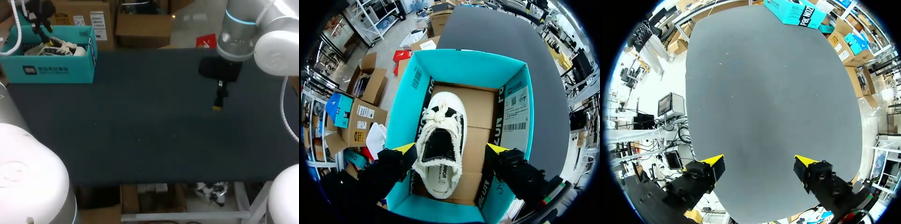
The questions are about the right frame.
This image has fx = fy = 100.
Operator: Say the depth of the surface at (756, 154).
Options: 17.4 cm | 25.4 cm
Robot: 25.4 cm
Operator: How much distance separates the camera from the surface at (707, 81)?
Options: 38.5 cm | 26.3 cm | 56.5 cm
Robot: 26.3 cm
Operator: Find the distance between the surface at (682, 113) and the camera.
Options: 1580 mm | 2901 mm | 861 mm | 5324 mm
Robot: 861 mm
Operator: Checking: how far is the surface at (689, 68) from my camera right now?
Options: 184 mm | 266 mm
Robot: 266 mm
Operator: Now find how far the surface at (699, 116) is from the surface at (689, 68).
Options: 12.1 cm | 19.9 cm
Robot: 19.9 cm
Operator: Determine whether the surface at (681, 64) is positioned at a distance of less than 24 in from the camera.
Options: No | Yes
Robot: No
